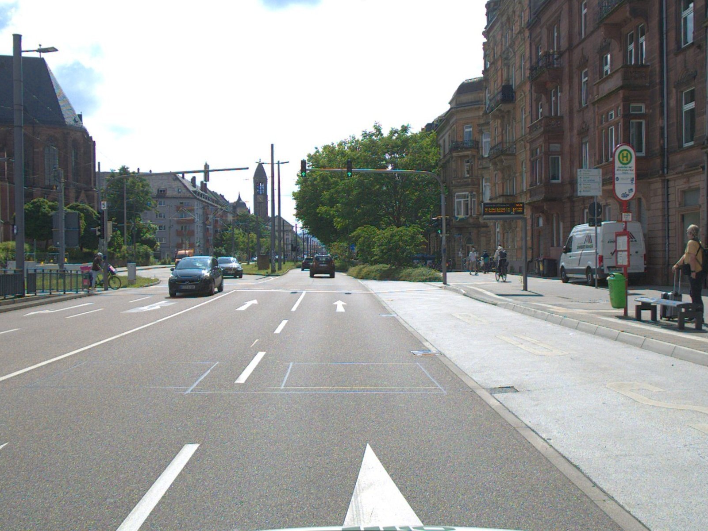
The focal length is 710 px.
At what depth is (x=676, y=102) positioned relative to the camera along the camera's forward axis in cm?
2764

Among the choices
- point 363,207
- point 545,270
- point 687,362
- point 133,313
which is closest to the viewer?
point 687,362

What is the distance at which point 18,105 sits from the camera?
24989mm

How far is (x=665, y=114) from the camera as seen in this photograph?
28.4 metres

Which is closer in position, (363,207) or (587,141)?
(587,141)

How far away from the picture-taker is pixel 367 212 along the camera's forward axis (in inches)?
2922

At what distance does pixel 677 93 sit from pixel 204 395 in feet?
83.7

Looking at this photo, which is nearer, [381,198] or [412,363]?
[412,363]

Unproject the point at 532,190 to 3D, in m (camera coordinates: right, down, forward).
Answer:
(10.69, -4.27, 42.60)

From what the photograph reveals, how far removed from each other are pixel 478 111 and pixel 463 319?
58948 mm

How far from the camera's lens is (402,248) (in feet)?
150

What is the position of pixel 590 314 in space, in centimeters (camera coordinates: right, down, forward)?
(514, 101, 1547)

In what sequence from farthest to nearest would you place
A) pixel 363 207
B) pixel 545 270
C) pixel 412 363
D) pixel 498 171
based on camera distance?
pixel 363 207, pixel 498 171, pixel 545 270, pixel 412 363

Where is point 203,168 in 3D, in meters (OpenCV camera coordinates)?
(-7.40, -4.55, 35.25)

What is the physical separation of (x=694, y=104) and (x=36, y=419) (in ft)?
86.6

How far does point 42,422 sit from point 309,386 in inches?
120

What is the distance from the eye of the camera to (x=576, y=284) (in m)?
30.6

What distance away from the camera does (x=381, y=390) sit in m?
8.54

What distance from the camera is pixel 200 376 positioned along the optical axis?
9.46 metres

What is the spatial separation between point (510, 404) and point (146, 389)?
13.6 feet

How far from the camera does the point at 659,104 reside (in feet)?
93.5

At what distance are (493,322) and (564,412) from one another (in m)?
9.21

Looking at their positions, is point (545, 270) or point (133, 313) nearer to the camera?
point (133, 313)
